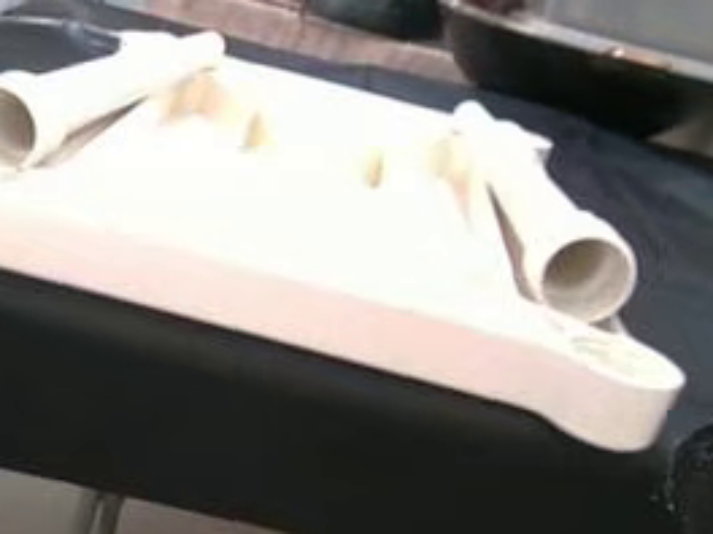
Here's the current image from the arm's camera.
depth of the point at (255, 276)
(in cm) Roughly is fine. 48 centimeters.
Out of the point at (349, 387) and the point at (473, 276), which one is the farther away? The point at (473, 276).
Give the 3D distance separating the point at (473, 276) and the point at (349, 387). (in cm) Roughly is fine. 12 centimeters.
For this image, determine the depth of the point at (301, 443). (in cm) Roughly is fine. 49 centimeters.
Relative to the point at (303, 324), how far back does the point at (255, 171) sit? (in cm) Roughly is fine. 23 centimeters.
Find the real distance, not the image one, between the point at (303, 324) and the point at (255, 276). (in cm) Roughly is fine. 3 centimeters.
